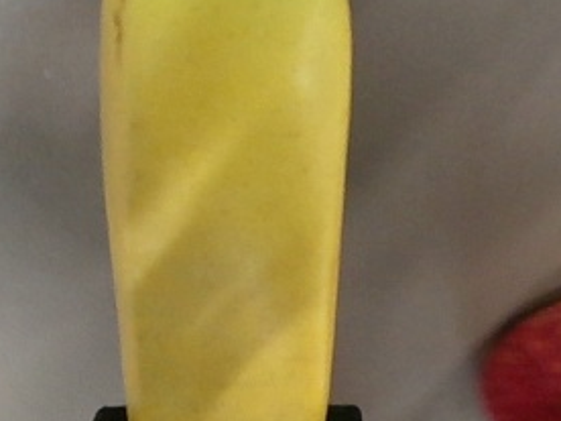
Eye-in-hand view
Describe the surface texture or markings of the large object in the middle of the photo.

It is mostly smooth, with faint lighter and darker diagonal bands and a small brownish mark near its top left.

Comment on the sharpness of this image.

Soft and somewhat blurry

Can you tell how far the spot at pixel 157,208 is from the camera? Use a full sentence.

The depth at the spot at pixel 157,208 is 124 mm.

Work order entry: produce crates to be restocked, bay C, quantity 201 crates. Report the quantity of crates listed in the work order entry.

The work order lists 201 crates.

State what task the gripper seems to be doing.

Gripping or picking up a banana

How far back from the lens is the banana at 228,165? Use a full sentence.

The banana at 228,165 lies at roughly 119 mm from the camera.

Estimate the distance from the camera to the spot at pixel 64,247. Use a full sentence.

The distance from the camera to the spot at pixel 64,247 comes out to 195 mm.

